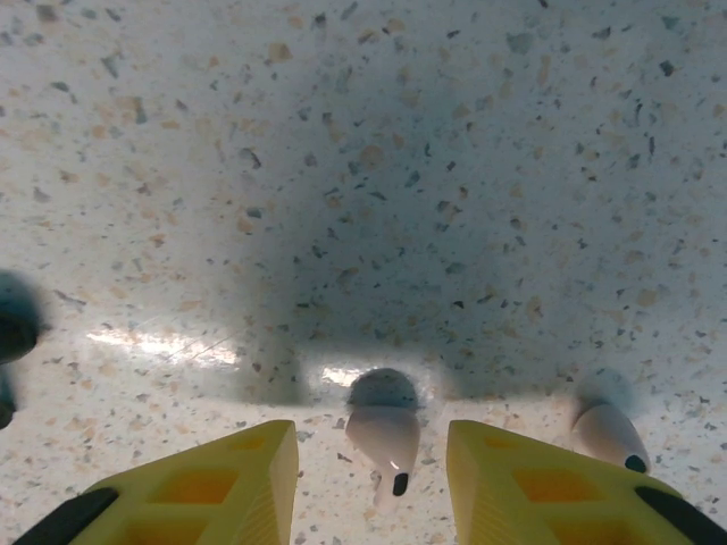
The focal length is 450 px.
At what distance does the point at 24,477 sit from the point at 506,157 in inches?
5.40

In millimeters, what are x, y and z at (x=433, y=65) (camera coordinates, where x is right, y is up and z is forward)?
(12, 38, 80)

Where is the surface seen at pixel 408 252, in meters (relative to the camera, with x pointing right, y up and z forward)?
(0.009, 0.005, 0.091)

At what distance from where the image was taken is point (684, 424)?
10.6 centimetres

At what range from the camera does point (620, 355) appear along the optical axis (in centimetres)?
9.9

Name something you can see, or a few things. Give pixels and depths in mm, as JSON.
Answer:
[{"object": "small pale pink stemmed earbud", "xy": [384, 438], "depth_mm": 93}]

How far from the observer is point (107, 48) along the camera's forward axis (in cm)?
7.9

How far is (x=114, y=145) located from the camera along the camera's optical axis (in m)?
0.084

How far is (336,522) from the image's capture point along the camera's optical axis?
0.381 ft

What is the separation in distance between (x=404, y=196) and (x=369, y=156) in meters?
0.010

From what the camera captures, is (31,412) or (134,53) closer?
(134,53)

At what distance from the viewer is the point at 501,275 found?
93mm

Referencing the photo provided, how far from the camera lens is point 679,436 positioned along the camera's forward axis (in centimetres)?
10.7

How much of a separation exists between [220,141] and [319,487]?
85mm

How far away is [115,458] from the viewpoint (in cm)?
10.9

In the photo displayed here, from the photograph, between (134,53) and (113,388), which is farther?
(113,388)

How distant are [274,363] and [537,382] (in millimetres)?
60
